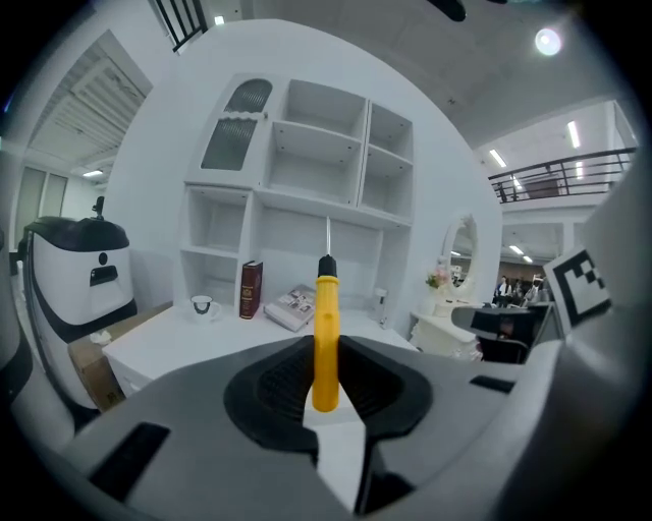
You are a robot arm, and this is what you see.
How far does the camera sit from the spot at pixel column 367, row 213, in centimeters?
Around 62.1 cm.
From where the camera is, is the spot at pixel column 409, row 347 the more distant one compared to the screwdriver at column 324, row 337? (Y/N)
Y
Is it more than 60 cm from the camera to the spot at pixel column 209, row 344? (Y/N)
N
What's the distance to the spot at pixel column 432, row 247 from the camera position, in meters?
Around 1.021 m.
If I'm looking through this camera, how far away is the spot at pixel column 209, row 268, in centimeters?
72.1 cm from the camera.
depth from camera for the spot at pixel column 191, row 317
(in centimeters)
Close to 45.5 cm.
